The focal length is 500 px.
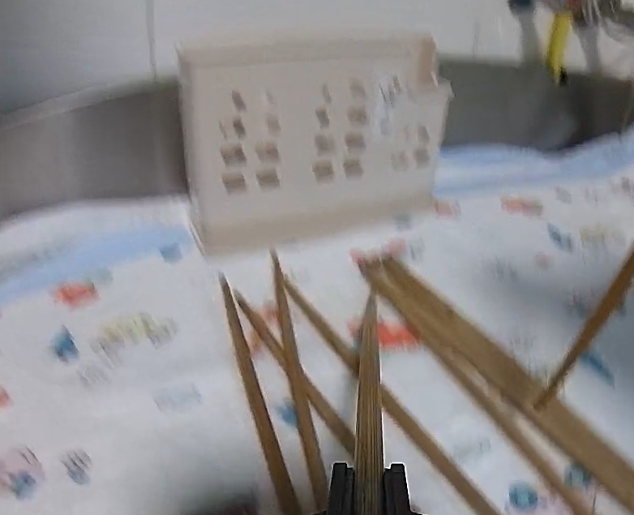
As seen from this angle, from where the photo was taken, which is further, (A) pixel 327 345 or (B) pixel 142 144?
(B) pixel 142 144

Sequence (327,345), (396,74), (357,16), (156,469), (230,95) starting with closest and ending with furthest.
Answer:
(156,469)
(327,345)
(230,95)
(396,74)
(357,16)

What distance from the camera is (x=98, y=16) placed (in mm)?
333

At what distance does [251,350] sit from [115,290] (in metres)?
0.115

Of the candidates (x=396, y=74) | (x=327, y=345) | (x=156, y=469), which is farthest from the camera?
(x=396, y=74)

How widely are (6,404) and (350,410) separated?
18.9 centimetres

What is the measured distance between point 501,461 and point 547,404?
4.4 cm

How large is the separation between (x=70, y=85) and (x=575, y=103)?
0.571 m

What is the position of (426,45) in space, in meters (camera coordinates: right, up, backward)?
(0.082, 0.175, -0.374)

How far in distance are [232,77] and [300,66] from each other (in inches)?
1.64

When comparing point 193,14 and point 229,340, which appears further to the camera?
point 193,14

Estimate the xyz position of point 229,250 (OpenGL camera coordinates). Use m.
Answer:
(-0.062, 0.006, -0.351)

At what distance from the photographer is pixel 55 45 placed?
0.327 meters

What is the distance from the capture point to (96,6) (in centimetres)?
32.8

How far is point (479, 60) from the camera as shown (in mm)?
498

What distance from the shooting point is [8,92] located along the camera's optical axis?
0.325 metres

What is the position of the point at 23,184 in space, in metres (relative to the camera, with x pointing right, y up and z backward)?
(-0.226, 0.066, -0.338)

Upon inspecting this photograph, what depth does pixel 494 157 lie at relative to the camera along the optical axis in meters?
0.530

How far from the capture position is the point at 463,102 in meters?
0.502

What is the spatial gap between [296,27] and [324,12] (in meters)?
0.030

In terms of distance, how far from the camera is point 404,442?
0.695 feet

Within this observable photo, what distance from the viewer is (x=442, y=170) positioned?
0.487m

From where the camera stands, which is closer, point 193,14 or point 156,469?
point 156,469
